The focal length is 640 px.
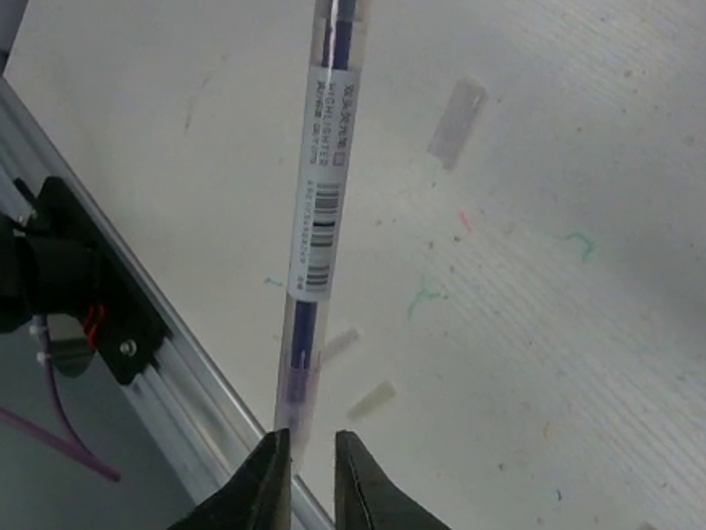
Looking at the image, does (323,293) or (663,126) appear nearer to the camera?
(323,293)

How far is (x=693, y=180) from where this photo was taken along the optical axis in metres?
0.286

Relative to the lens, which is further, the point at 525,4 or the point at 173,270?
the point at 173,270

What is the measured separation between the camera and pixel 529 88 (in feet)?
1.076

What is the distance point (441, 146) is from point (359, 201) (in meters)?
0.060

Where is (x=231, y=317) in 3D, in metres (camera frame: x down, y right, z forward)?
(0.037, -0.086, 0.446)

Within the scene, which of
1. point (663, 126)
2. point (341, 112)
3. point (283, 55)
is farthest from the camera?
point (283, 55)

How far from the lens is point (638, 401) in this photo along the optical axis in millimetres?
297

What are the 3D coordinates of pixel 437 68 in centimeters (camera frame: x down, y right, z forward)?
(-10.6, 4.5, 35.6)

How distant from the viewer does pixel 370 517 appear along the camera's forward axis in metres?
0.089

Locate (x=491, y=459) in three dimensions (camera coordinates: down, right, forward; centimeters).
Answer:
(10.4, 7.4, 33.7)

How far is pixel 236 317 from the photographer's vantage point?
1.452 feet

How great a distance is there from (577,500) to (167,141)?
372 mm

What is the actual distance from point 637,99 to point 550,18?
60 mm

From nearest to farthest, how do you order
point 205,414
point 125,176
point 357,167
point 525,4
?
point 525,4
point 357,167
point 205,414
point 125,176

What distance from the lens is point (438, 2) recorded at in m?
0.356

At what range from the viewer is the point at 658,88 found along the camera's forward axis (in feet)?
0.968

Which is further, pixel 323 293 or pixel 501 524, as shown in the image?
pixel 501 524

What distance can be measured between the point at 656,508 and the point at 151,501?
1.214 feet

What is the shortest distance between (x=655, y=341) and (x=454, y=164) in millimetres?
134

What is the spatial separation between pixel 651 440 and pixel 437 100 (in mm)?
203

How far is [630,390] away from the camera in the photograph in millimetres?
299

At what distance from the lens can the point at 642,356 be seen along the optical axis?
297 mm
